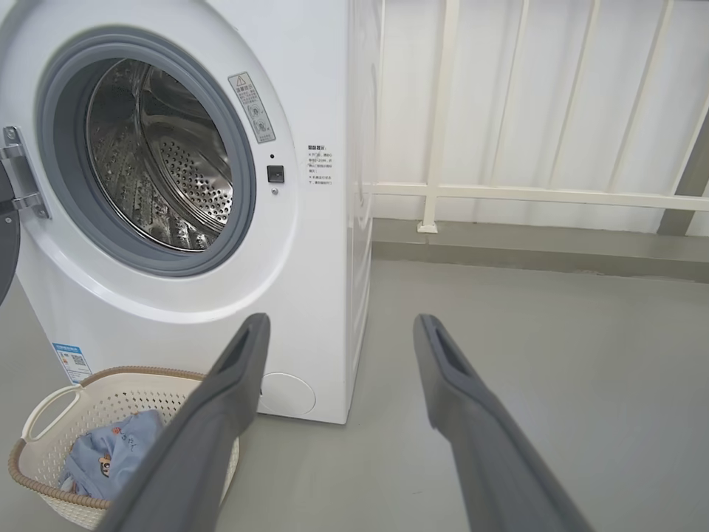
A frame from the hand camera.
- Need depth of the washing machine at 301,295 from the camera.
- 51.4 centimetres
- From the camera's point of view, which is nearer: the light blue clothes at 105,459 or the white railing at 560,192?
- the light blue clothes
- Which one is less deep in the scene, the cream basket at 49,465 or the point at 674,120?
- the cream basket at 49,465
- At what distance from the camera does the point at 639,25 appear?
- 103.6 centimetres
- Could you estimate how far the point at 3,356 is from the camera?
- 79.1 centimetres
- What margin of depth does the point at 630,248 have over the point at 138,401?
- 62.5 centimetres
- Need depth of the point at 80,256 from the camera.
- 55.3 centimetres
